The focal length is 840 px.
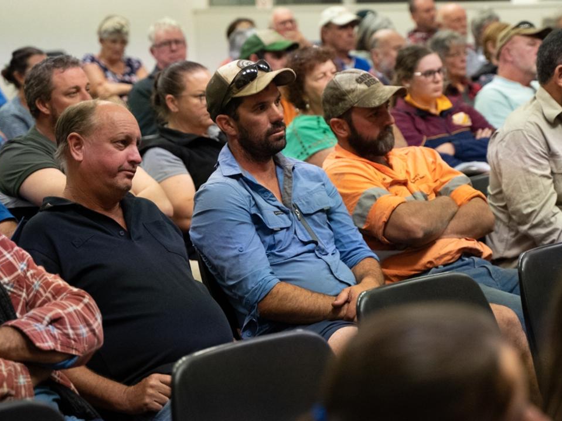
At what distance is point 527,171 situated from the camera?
10.9 ft

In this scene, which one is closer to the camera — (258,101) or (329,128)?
(258,101)

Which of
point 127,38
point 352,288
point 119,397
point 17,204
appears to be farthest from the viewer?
point 127,38

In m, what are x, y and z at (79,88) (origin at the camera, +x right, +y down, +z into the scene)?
(-0.82, -0.50, 3.44)

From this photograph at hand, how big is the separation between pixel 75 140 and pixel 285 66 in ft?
7.35

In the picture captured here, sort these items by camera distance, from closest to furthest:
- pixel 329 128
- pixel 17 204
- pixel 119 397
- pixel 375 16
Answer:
pixel 119 397 < pixel 17 204 < pixel 329 128 < pixel 375 16

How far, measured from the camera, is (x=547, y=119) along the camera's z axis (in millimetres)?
3408

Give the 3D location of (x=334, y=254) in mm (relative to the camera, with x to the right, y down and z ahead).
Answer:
(185, 151, 2860)

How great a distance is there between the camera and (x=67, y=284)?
2152mm

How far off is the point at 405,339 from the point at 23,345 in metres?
1.30

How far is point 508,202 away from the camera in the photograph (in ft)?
11.1

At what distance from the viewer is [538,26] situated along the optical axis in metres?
9.51

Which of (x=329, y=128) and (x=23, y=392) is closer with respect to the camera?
(x=23, y=392)

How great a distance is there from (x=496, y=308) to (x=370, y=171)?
0.81m

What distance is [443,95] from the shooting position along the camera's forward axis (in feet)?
15.9

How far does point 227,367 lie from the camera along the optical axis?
5.77 ft

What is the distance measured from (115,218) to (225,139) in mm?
1495

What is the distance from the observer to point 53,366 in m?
2.02

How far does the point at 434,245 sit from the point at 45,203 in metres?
1.42

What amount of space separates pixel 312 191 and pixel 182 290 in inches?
26.3

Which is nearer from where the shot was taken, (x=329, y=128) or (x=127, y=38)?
(x=329, y=128)

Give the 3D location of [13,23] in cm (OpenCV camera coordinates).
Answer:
(-231, -162, 731)

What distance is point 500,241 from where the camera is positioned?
349 centimetres
